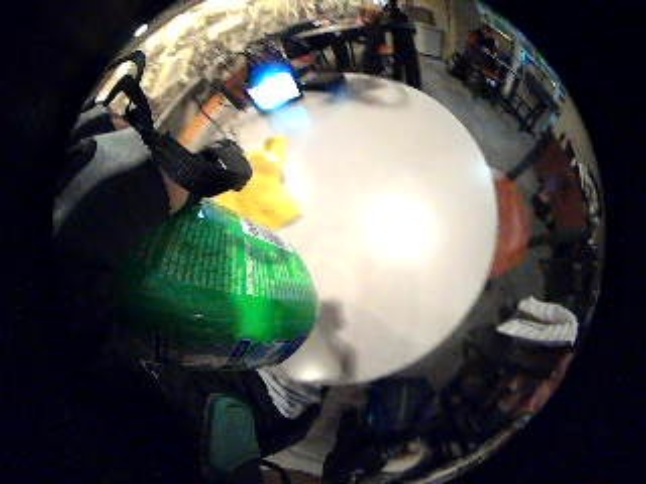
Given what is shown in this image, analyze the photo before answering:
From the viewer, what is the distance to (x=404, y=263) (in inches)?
7.37

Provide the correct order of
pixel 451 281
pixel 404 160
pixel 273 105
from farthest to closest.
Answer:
pixel 273 105 > pixel 404 160 > pixel 451 281

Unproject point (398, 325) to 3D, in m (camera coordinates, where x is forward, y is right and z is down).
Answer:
(0.170, 0.094, 0.123)

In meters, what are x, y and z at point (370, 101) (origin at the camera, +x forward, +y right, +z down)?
(0.263, 0.095, -0.293)

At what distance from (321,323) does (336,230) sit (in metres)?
0.134

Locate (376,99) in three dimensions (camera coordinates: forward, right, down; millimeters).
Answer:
(261, 109, -301)

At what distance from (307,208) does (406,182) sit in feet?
0.520

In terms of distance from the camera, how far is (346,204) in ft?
0.732

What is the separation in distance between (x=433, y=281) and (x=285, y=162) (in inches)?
12.16

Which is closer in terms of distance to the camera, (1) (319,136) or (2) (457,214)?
(2) (457,214)

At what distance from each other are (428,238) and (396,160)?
135mm

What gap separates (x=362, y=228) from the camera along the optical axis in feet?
0.690

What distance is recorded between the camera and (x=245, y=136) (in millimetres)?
311

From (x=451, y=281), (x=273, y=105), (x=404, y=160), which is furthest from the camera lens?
(x=273, y=105)

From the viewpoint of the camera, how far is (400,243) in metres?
0.194

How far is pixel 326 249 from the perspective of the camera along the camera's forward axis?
21.5 centimetres

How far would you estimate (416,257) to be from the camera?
18.5 centimetres

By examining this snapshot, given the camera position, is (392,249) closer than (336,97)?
Yes

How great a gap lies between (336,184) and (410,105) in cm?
26.3

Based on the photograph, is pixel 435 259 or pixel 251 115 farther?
pixel 251 115

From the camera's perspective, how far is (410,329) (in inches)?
6.48

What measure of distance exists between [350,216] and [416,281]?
12.8 cm

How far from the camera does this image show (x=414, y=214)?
0.648 ft
